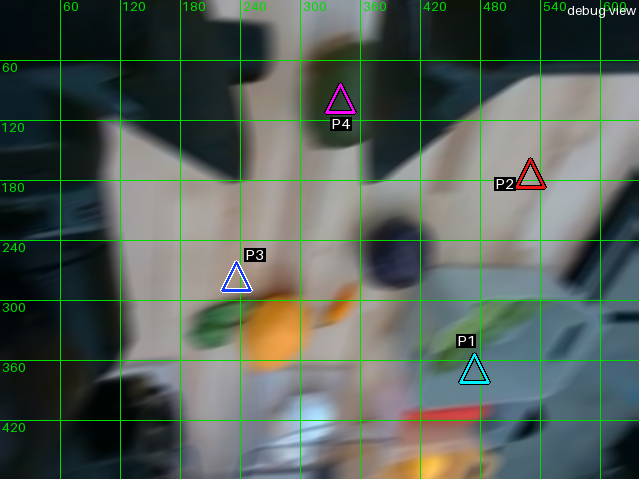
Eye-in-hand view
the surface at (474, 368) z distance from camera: 51 cm
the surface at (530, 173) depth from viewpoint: 40 cm
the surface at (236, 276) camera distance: 40 cm
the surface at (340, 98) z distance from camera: 28 cm
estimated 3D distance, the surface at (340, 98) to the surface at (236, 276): 20 cm
